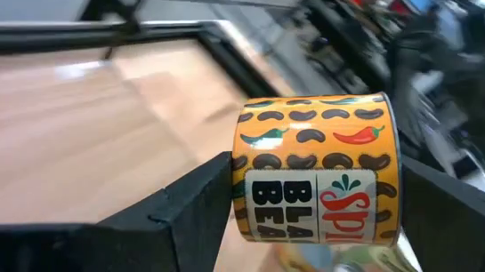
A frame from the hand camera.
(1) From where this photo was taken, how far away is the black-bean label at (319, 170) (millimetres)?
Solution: 91
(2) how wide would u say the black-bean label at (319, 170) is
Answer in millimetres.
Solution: 54
